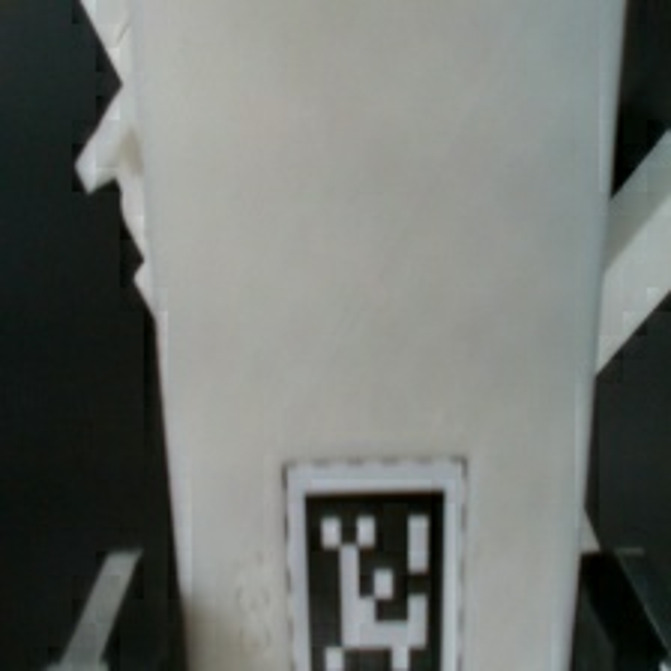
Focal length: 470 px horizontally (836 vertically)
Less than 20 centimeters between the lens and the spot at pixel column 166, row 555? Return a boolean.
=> False
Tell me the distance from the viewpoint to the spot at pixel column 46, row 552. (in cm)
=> Around 27.4 centimeters.
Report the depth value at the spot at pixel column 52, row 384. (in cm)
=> Around 25.5 centimeters.
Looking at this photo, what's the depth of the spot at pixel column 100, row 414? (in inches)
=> Around 10.1 inches.
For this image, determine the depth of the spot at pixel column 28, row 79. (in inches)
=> Around 8.9 inches.
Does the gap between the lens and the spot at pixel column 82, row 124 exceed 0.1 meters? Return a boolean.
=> True
